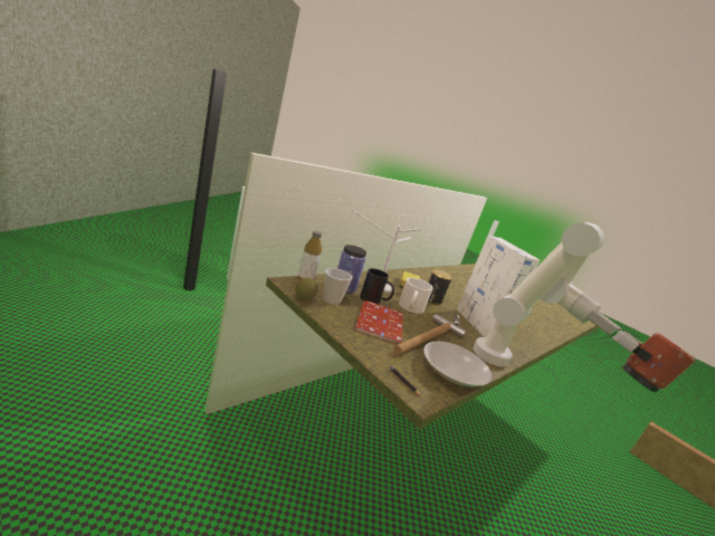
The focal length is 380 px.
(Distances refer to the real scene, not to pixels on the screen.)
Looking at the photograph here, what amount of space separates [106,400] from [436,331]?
1.310 m

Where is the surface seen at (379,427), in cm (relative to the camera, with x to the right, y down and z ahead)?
(10.2, 74.3, 175.5)

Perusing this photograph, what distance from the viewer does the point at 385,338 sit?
1.023 metres

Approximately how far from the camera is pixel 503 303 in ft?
3.366

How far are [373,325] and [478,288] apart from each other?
17.29 inches

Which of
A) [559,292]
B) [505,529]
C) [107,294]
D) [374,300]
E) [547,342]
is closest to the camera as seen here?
[559,292]

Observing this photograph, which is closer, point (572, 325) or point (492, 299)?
point (492, 299)

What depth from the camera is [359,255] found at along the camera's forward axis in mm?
1188

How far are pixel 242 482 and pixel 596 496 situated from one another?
158.9cm

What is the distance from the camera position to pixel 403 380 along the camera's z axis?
862mm

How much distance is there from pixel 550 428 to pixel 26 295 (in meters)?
2.890

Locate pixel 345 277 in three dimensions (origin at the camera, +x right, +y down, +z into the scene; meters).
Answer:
(-0.036, 0.029, 1.163)

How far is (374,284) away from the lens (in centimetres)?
118.9

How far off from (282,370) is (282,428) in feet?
0.831

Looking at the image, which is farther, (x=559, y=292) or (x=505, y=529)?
(x=505, y=529)

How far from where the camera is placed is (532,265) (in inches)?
44.36

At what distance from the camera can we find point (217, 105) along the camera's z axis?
202.6cm

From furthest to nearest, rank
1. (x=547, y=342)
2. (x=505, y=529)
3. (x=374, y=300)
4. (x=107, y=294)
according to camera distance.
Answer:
1. (x=107, y=294)
2. (x=505, y=529)
3. (x=547, y=342)
4. (x=374, y=300)

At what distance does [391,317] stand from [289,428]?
805 mm

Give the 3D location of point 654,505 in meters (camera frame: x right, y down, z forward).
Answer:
(1.411, 1.130, 1.788)

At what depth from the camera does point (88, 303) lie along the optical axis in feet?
6.557

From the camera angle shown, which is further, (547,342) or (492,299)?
(547,342)

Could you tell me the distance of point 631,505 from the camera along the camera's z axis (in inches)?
68.76
